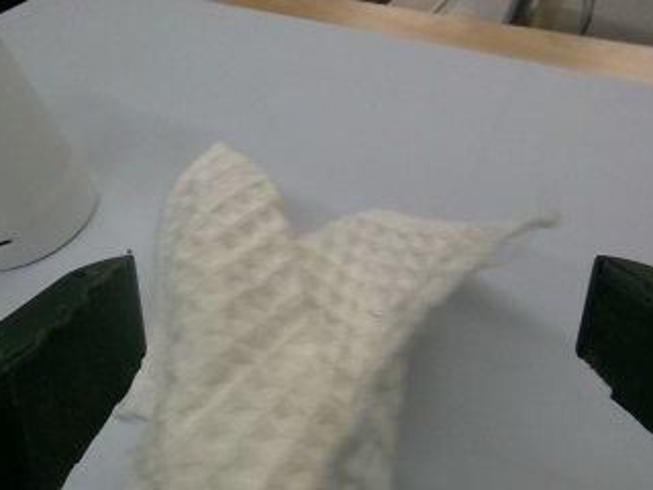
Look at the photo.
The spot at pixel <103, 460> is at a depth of 174 millimeters.
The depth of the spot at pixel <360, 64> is 351 millimeters.
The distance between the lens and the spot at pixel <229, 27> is 410 millimeters.
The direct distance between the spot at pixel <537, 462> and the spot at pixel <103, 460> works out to 166 millimeters.
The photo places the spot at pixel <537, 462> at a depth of 160 millimeters.
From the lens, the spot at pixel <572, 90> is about 304 millimeters away.
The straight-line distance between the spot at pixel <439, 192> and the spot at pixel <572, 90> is 140 millimeters.
